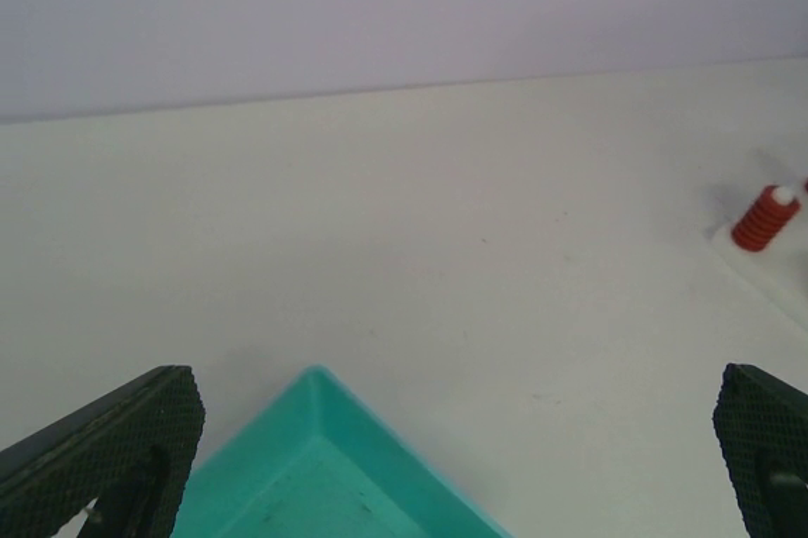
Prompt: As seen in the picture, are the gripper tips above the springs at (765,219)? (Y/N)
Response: N.

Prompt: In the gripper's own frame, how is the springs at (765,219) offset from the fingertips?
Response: Right: 245 mm, then down: 120 mm, then forward: 309 mm.

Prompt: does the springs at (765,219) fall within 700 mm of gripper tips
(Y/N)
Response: Y.

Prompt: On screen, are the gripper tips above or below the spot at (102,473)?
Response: Above.

